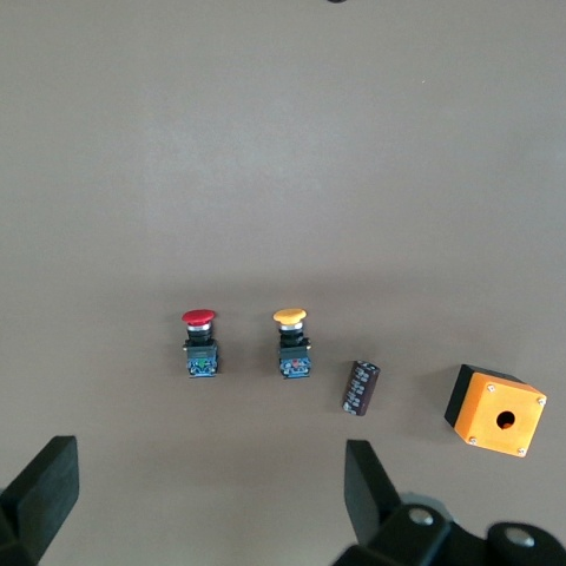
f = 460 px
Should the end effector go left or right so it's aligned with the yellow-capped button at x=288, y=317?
Right.
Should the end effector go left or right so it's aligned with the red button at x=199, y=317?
Left.
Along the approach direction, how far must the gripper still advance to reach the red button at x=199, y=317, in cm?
37.5cm.
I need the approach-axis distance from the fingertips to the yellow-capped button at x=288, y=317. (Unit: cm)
36.9cm.
